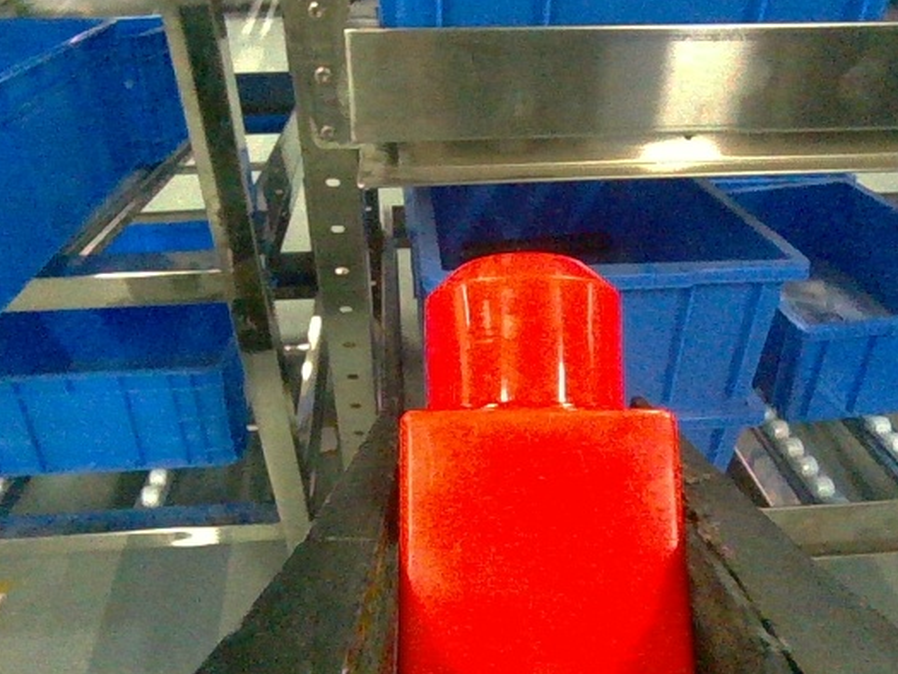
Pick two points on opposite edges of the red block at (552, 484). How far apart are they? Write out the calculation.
True size: about 3.1 cm
Opposite edges: (399, 484), (681, 484)
Size in pixels = 681 - 399 = 282 px
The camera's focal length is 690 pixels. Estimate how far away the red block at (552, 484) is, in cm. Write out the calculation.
Depth = focal length * true size / size in pixels = 690 * 3.1 / 282 = 7.6 cm
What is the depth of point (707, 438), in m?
0.741
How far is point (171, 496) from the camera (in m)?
1.005
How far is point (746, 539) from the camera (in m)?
0.073
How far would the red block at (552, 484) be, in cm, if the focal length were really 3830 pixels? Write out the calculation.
Depth = focal length * true size / size in pixels = 3830 * 3.1 / 282 = 42.1 cm
